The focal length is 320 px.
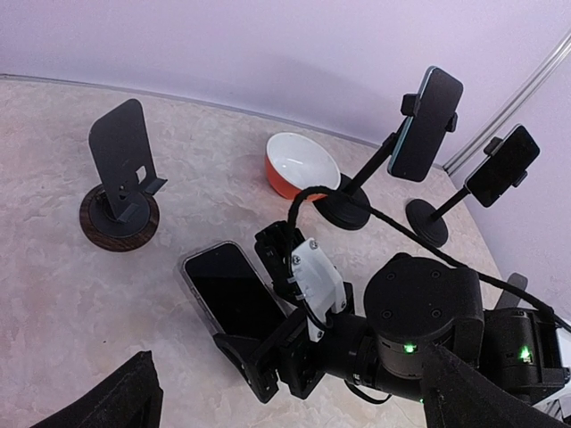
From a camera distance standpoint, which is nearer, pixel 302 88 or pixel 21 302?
pixel 21 302

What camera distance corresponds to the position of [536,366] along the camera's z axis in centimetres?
15.2

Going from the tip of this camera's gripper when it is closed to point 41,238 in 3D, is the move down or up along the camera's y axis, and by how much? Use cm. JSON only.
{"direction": "up", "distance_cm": 2.5}

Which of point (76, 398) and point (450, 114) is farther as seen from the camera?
point (450, 114)

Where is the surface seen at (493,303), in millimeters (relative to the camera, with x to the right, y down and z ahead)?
(452, 195, 567)

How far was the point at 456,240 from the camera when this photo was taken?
632 mm

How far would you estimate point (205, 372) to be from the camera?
269 millimetres

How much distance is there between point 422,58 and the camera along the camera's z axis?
54.4cm

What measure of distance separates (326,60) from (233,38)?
172 mm

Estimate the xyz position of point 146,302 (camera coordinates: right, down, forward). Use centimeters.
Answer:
(-13.8, 8.7, 28.3)

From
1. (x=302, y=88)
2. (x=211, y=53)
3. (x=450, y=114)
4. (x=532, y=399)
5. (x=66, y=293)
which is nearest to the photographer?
(x=532, y=399)

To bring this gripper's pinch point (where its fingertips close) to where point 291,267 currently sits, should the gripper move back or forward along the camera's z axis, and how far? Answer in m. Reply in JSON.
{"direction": "forward", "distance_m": 0.137}

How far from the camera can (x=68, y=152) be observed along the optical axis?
332 mm

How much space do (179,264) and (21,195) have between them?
0.208 metres

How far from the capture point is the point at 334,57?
1.693 ft

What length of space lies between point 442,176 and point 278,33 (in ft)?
1.961

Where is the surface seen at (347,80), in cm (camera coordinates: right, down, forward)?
(11.8, -25.8, 56.5)

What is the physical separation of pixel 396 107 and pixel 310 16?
1.000 feet

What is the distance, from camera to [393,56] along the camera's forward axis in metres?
0.532

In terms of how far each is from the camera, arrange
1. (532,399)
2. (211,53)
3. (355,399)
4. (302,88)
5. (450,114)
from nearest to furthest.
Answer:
(532,399) < (355,399) < (450,114) < (211,53) < (302,88)

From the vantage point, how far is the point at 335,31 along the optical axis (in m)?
0.471

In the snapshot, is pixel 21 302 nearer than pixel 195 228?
Yes

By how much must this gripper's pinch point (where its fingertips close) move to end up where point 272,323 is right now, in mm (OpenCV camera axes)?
(-16, 68, 235)

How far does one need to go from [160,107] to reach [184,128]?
0.197 feet

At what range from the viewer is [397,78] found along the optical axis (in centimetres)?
58.1

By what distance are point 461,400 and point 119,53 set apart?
560mm

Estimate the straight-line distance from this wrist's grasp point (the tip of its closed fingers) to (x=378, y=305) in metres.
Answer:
0.091
